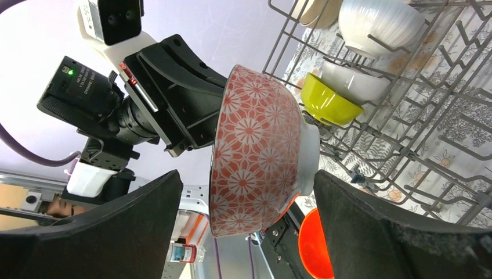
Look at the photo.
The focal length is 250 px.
Would a small pan to the right move the white bowl near <383, 18> closer to the edge of the picture? no
When the yellow-green bowl near <326, 106> is dragged toward the photo's centre, which side of it leads, right or left? left
Would a gripper starting at the right edge of the image have more or less risk of hitting the white bowl near <383, 18> than one at the left edge? more
Would a gripper starting at the right edge of the image have less or more risk of hitting the yellow-green bowl near <326, 106> than one at the left edge? more
